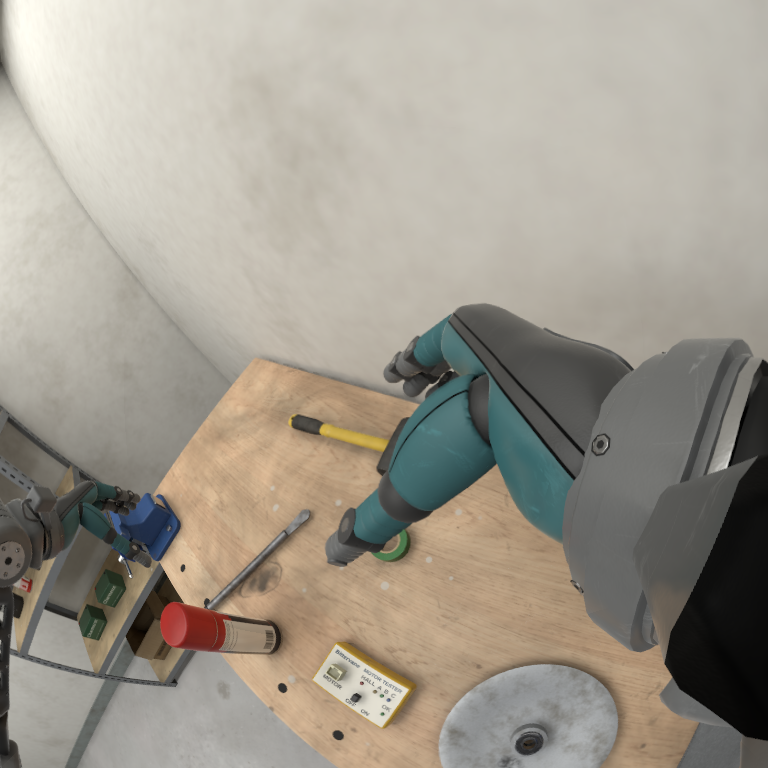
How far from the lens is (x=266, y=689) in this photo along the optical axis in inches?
13.80

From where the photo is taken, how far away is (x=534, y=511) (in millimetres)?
64

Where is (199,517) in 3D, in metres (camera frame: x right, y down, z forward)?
(-0.423, 0.306, 0.636)

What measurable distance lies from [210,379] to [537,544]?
1656 mm

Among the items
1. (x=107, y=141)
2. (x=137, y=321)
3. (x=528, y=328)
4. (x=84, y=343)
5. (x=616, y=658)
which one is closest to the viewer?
(x=528, y=328)

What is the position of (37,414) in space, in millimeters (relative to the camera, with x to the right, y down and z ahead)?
(-1486, 131, 855)

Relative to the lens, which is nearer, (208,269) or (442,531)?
(442,531)

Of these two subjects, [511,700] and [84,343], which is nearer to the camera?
[511,700]

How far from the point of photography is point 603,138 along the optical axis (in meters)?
0.15

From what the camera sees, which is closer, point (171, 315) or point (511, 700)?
point (511, 700)

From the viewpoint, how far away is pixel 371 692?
0.985 ft

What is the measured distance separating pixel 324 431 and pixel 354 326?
213 mm

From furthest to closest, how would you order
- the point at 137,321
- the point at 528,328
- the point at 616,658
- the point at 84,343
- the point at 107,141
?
the point at 137,321 > the point at 84,343 > the point at 107,141 > the point at 616,658 > the point at 528,328

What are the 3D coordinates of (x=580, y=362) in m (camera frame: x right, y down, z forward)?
(0.043, -0.005, 0.063)

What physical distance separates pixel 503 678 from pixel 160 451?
5.611 feet

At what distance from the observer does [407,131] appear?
0.23m

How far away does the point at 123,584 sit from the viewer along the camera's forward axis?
3.213ft

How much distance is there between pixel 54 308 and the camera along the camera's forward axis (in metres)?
0.86

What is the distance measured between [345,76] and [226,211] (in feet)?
1.13

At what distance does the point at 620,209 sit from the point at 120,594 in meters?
1.92

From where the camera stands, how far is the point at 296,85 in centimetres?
22.8

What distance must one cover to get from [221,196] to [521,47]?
0.48m

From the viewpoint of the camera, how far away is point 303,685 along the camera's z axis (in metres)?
0.35
